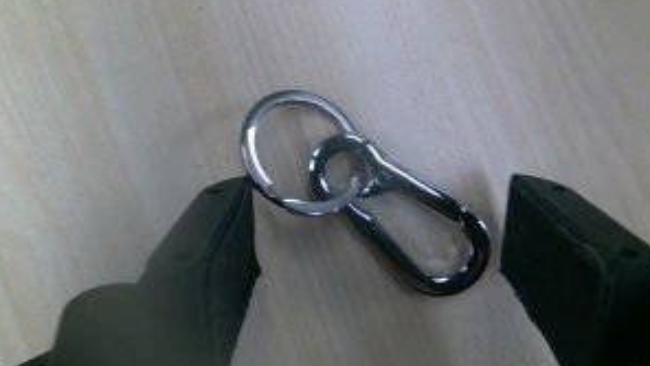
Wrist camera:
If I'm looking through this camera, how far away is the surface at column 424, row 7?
around 0.116 metres

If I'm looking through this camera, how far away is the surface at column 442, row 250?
around 0.118 metres

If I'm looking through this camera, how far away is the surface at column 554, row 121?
around 0.116 metres

